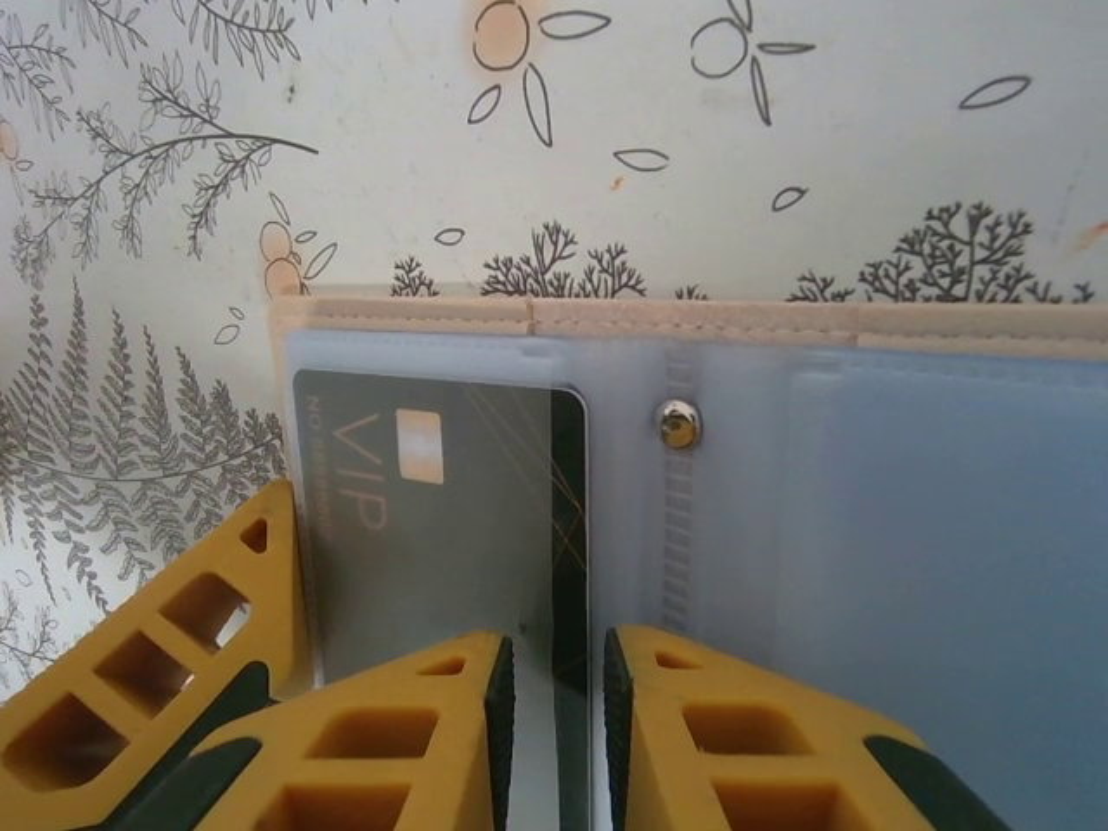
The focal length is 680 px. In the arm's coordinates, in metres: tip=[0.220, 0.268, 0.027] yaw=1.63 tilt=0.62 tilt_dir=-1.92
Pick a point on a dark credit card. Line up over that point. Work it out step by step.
Dark credit card: at (444, 520)
Going straight down, the gripper lands at: (595, 630)
Error right in the image ≈ -0.026 m
Error up in the image ≈ 0.014 m
Image right, in the arm's axes = (cos(yaw), sin(yaw)) = (cos(1.63), sin(1.63)) = (-0.059, 0.998)
Image up, in the arm's axes = (-sin(yaw), cos(yaw)) = (-0.998, -0.059)
Move = error right * image right + error up * image up = -0.026 * (-0.059, 0.998) + 0.014 * (-0.998, -0.059) = (-0.012, -0.027) m
Target = tip + move = (0.220, 0.268) + (-0.012, -0.027) = (0.208, 0.241) m
Distance to move = sqrt((-0.012)^2 + (-0.027)^2) = 0.030 m
Already lined up (within 0.02 m)? 0.030 >= 0.02, so no
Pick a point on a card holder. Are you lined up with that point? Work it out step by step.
Card holder: at (866, 520)
Going straight down, the gripper lands at: (595, 630)
Error right in the image ≈ 0.036 m
Error up in the image ≈ 0.025 m
Image right, in the arm's axes = (cos(yaw), sin(yaw)) = (cos(1.63), sin(1.63)) = (-0.059, 0.998)
Image up, in the arm's axes = (-sin(yaw), cos(yaw)) = (-0.998, -0.059)
Move = error right * image right + error up * image up = 0.036 * (-0.059, 0.998) + 0.025 * (-0.998, -0.059) = (-0.027, 0.034) m
Target = tip + move = (0.220, 0.268) + (-0.027, 0.034) = (0.193, 0.302) m
Distance to move = sqrt((-0.027)^2 + 0.034^2) = 0.043 m
Lined up (within 0.02 m)? 0.043 >= 0.02, so no
